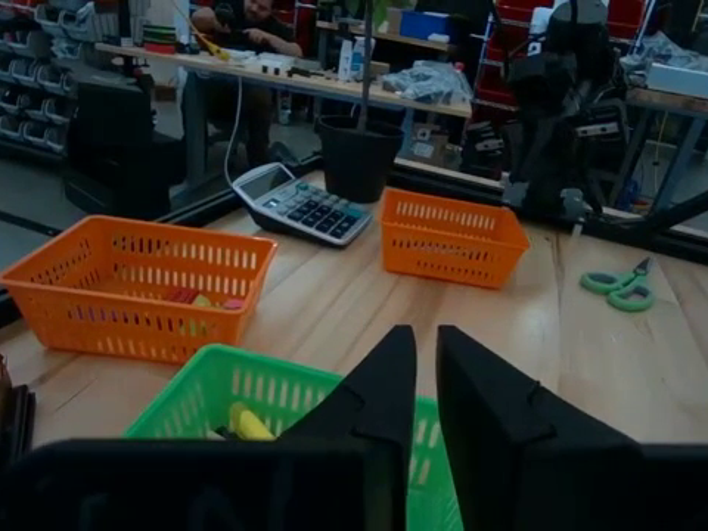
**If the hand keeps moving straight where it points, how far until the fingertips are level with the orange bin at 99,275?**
The orange bin at 99,275 is 25.6 cm ahead.

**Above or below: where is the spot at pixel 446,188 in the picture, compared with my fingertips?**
In the picture, the spot at pixel 446,188 is above the fingertips.

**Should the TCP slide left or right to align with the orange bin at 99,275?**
For the orange bin at 99,275, it's left.

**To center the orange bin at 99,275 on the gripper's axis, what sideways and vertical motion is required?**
Move 24.2 cm left and 7.8 cm down.

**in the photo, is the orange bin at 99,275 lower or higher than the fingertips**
In the photo, the orange bin at 99,275 appears higher than the fingertips.

